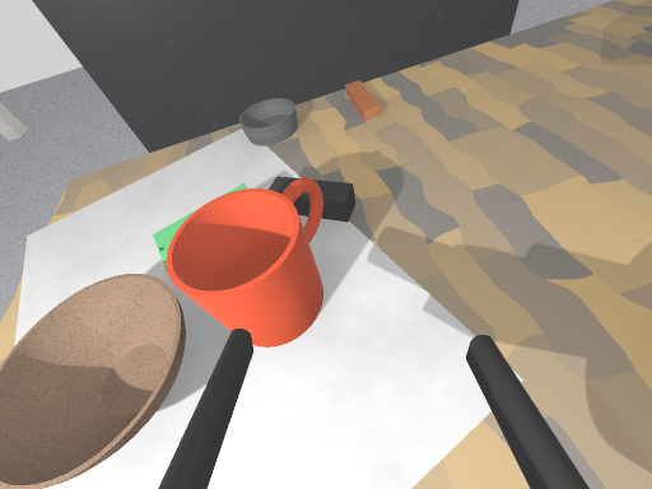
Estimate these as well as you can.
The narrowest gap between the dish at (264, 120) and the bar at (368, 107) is 7 cm.
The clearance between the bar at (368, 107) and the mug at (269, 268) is 17 cm.
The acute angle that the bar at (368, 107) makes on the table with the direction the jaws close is 75°.
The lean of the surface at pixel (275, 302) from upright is 0°.
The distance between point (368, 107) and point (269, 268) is 23 cm.
